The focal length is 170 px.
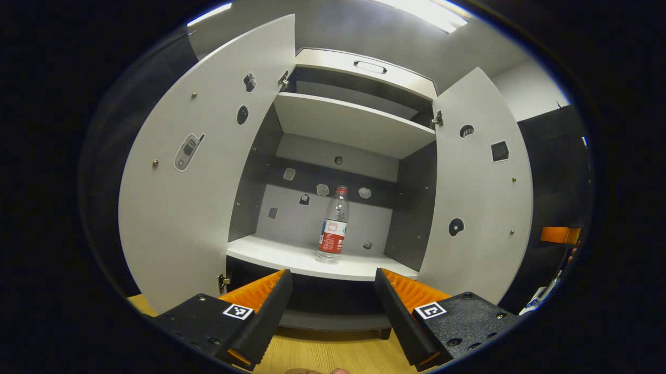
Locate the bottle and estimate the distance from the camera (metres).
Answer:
[333,224], 0.409 metres

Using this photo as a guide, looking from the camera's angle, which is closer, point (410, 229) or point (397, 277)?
point (397, 277)

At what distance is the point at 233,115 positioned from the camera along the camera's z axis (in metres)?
0.221

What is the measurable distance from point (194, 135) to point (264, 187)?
43.5 cm

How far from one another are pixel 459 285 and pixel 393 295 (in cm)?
25.6

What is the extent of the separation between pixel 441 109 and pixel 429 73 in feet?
0.755

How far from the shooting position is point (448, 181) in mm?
333

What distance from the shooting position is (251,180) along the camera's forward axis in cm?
43.5

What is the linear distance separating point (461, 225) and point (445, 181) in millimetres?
133

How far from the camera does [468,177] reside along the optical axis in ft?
0.883

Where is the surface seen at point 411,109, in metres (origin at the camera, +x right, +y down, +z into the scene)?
(0.287, -0.324, 0.520)

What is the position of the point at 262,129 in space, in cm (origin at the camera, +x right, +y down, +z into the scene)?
(-18.8, -17.3, 40.5)

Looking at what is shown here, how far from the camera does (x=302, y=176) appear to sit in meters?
0.612

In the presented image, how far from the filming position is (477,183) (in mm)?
241

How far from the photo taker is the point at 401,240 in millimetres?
508

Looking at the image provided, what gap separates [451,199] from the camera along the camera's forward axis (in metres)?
0.311

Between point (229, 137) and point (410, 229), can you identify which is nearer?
point (229, 137)

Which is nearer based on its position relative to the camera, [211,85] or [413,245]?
[211,85]
